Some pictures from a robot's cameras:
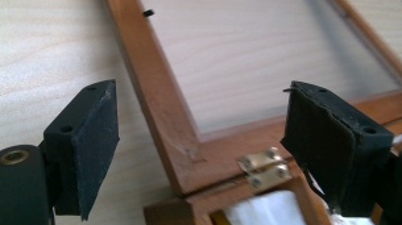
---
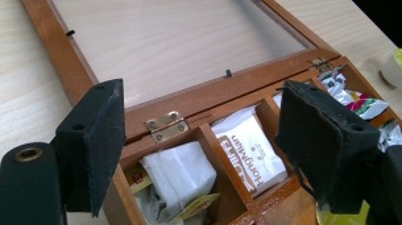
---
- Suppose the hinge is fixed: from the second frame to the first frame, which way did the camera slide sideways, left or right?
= left
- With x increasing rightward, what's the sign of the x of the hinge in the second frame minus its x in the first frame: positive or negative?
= negative
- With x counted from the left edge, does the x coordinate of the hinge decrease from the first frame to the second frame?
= yes
